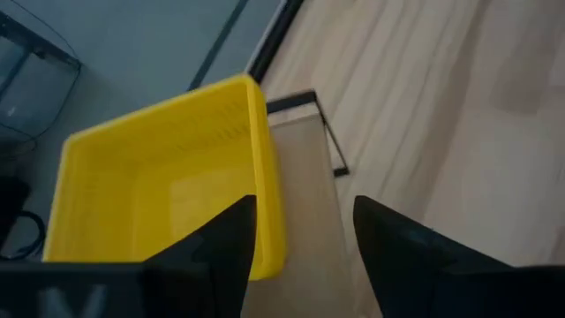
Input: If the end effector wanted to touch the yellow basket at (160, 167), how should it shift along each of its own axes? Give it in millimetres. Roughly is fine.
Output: 123 mm left, 37 mm down and 144 mm forward
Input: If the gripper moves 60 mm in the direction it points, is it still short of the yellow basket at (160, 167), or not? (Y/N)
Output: Y
